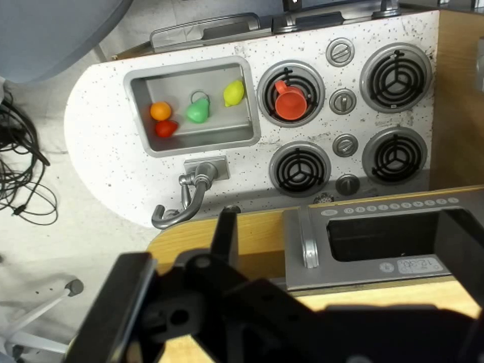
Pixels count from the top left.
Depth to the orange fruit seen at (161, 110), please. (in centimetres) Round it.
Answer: 76 cm.
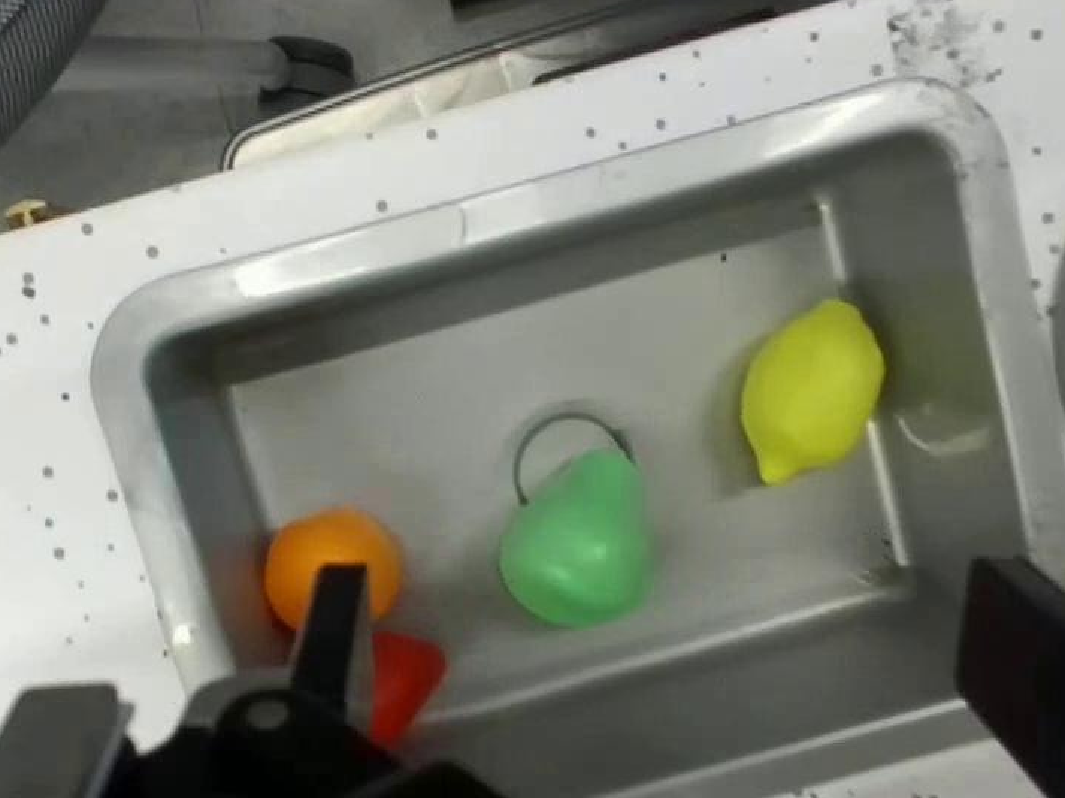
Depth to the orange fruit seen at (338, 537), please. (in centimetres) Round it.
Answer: 33 cm.
